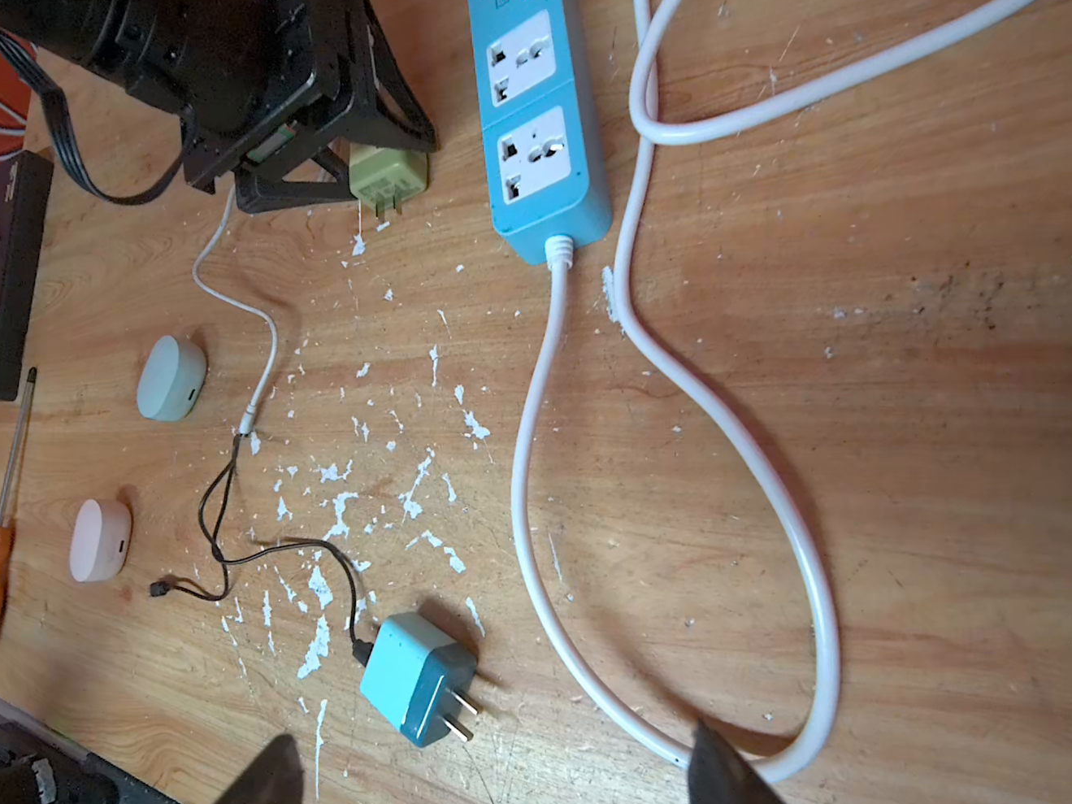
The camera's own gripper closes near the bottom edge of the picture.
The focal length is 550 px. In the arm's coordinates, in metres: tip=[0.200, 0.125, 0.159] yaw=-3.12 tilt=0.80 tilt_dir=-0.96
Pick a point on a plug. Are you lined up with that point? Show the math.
Plug: at (420, 671)
Going straight down, the gripper lands at: (683, 644)
Offset right in the image ~ -0.112 m
Offset up in the image ~ -0.017 m
Image right, in the arm's axes = (cos(yaw), sin(yaw)) = (cos(-3.12), sin(-3.12)) = (-1.000, -0.022)
Image up, in the arm's axes = (-sin(yaw), cos(yaw)) = (0.022, -1.000)
Move = offset right * image right + offset up * image up = -0.112 * (-1.000, -0.022) + (-0.017) * (0.022, -1.000) = (0.112, 0.019) m
Goal = tip + move = (0.200, 0.125) + (0.112, 0.019) = (0.312, 0.144) m
Length of the move = sqrt(0.112**2 + 0.019**2) = 0.114 m
Lined up (within 0.02 m)? 0.114 >= 0.02, so no
